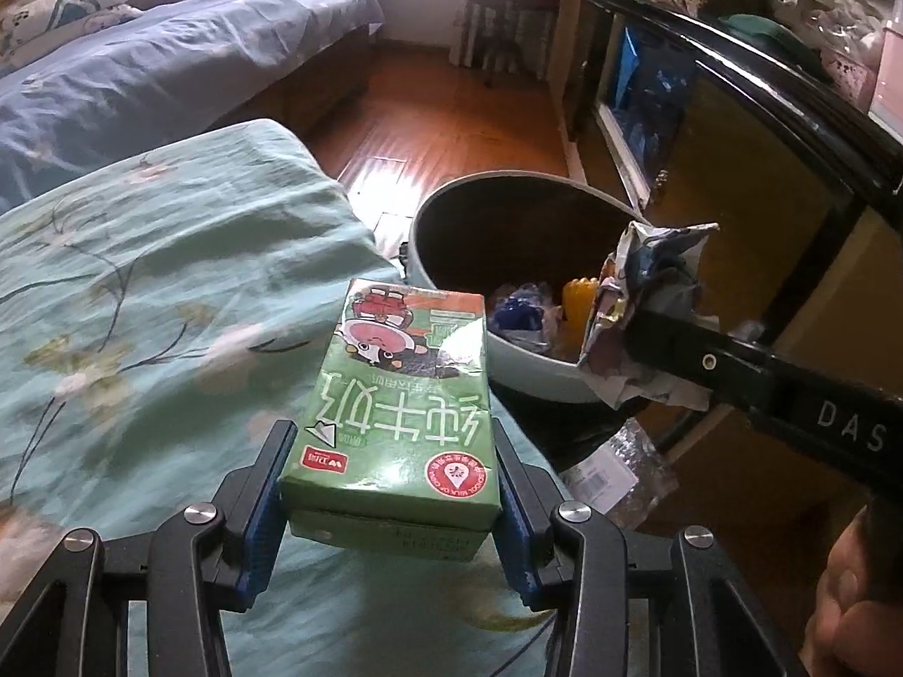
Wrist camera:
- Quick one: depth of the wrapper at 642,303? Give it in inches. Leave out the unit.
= 5.2
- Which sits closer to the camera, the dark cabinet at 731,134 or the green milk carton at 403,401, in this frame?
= green milk carton
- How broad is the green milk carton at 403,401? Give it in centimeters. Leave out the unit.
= 4.5
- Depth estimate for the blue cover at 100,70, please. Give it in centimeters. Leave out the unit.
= 47.3
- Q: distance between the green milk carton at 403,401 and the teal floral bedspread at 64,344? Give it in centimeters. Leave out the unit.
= 19.2
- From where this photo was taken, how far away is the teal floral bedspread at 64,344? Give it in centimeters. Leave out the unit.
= 18.4
